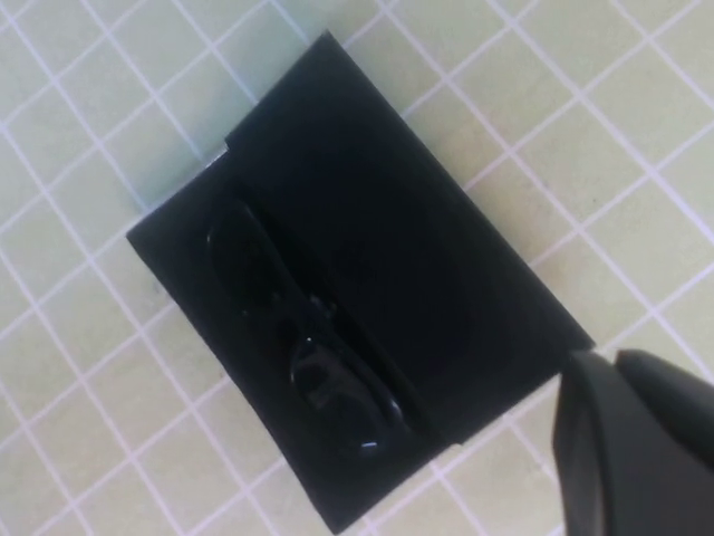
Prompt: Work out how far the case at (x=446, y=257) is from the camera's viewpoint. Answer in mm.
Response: 280

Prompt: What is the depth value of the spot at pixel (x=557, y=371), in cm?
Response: 27

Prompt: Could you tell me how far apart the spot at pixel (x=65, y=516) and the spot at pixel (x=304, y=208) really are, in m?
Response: 0.20

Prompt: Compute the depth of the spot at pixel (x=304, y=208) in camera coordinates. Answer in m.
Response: 0.30

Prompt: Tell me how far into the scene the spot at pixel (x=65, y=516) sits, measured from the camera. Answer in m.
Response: 0.34

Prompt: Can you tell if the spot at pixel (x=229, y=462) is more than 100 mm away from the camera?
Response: Yes

